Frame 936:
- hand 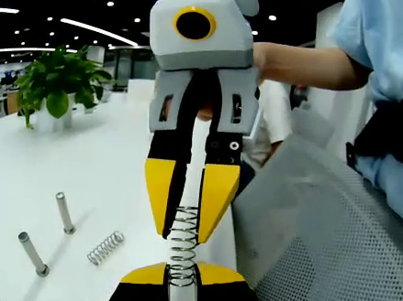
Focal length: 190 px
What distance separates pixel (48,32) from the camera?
Approximately 369.7cm
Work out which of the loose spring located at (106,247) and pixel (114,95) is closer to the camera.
The loose spring located at (106,247)
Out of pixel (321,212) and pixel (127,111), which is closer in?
Pixel (321,212)
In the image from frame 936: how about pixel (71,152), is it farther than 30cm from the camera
Yes
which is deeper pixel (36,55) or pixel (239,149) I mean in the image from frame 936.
Pixel (36,55)
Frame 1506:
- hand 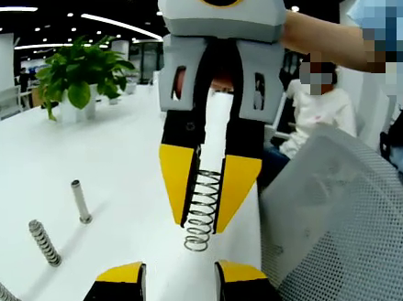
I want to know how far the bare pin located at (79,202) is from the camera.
Approximately 19.1cm
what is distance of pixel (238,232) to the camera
Approximately 23.1cm
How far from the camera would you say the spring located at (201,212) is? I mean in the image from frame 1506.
Approximately 11.2cm
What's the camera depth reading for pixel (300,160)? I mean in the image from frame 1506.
Approximately 26.9cm
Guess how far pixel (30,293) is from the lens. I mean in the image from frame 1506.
Approximately 9.2cm
